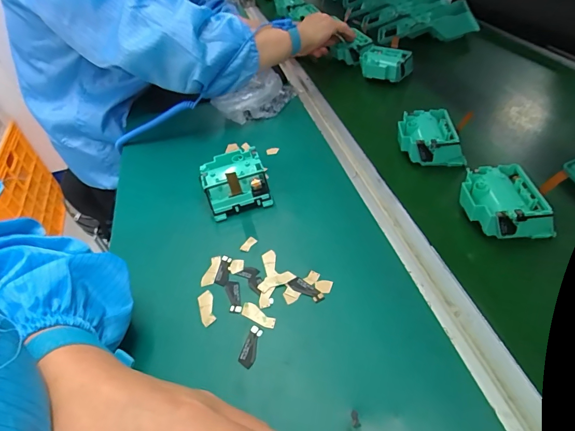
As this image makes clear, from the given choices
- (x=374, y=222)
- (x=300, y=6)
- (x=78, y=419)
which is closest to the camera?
(x=78, y=419)

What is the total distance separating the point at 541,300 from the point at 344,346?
220 millimetres

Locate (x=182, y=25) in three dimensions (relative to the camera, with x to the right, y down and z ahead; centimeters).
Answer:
(-13.0, -23.5, 44.6)

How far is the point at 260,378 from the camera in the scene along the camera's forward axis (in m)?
0.29

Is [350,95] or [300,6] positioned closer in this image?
[350,95]

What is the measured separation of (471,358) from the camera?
0.943 ft

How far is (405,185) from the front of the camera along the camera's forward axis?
45.1cm

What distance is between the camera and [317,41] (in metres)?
0.62

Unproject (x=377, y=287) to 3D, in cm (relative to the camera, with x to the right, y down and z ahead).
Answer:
(8.6, 6.9, 34.4)

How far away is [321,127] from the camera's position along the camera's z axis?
55.2 cm

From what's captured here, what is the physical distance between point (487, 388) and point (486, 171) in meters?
0.22

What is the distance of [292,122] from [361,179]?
0.573 feet

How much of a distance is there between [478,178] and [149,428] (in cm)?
36.9

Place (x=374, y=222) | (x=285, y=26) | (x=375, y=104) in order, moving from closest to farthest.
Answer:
(x=374, y=222)
(x=285, y=26)
(x=375, y=104)

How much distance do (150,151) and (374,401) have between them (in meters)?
0.49

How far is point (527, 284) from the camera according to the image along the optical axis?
0.37m

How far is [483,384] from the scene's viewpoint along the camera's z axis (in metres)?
0.27

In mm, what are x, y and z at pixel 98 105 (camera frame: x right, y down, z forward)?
(-324, -188, 620)

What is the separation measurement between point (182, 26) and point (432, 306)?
42.7cm

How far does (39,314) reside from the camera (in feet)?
0.78

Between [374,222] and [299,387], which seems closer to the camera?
[299,387]

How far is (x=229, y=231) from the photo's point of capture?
16.56 inches

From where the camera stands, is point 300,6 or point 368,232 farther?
point 300,6
